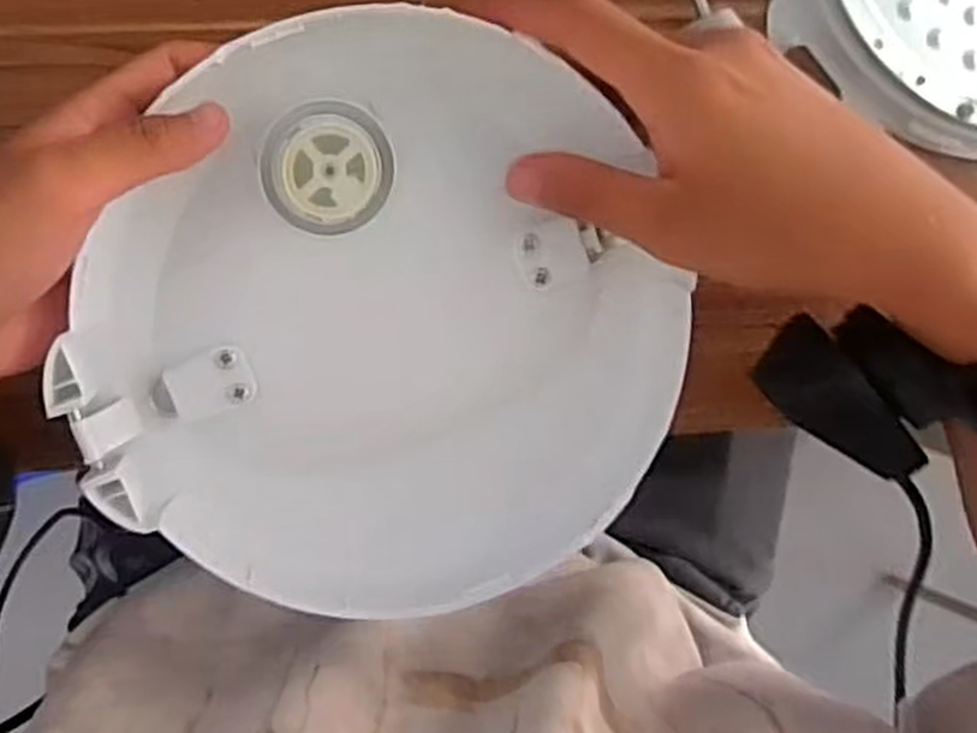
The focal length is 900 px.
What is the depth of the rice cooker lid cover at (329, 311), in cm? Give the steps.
Edges: (44, 364), (687, 364)
True size ≈ 22.3 cm
Apparent size = 687 − 44 = 643 px
Depth = focal length × true size / apparent size = 900 × 22.3 / 643 = 31.2 cm
